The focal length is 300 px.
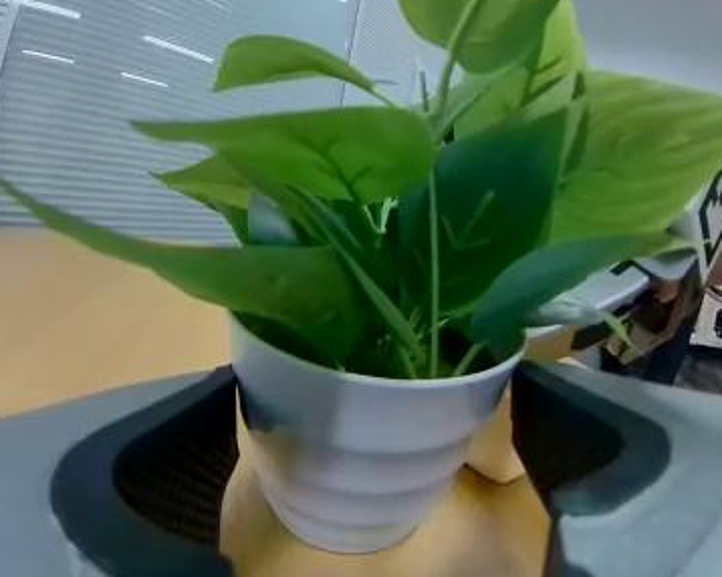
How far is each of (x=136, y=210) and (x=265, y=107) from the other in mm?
504

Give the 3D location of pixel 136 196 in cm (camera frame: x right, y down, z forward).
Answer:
(-58.3, -21.0, 66.4)

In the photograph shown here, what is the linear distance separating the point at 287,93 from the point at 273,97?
0.06 metres

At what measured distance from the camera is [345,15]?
92.7 cm

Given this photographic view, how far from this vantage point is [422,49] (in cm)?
138.2

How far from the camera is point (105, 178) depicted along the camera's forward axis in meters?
0.59

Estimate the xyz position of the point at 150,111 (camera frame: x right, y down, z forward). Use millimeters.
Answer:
(-553, -423, 610)

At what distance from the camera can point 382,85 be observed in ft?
3.93

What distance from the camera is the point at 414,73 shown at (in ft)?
4.52

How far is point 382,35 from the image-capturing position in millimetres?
1114

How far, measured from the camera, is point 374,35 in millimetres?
1077

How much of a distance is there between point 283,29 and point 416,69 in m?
0.91

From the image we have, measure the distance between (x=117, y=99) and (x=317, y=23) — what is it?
30.02 inches

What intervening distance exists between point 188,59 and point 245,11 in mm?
255

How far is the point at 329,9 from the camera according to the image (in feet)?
2.84

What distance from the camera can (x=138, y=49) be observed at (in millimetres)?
517

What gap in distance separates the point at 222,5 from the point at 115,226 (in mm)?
699

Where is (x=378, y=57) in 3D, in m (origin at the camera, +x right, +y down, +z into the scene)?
(0.069, -1.053, 1.138)
